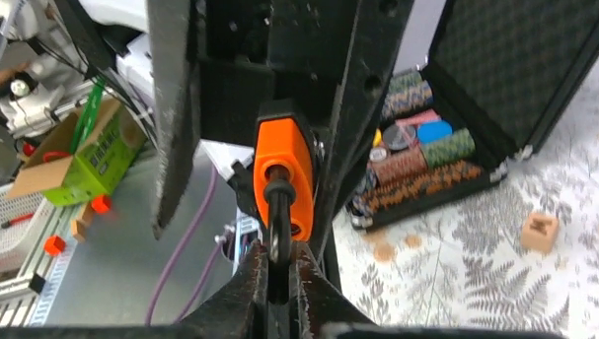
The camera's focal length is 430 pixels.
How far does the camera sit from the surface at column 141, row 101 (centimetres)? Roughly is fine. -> around 80 cm
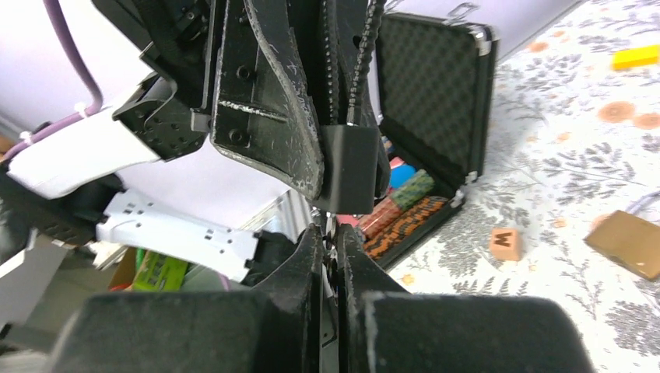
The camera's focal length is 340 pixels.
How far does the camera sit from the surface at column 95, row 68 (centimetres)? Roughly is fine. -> around 57 cm
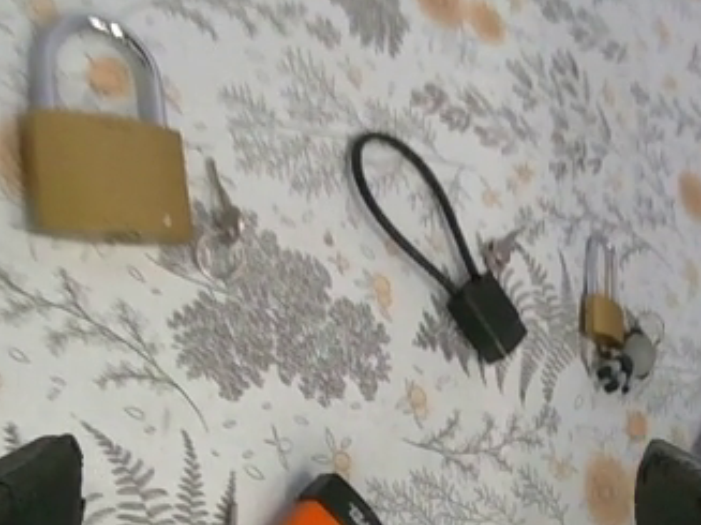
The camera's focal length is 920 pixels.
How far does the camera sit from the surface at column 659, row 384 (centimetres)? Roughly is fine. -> around 60 cm
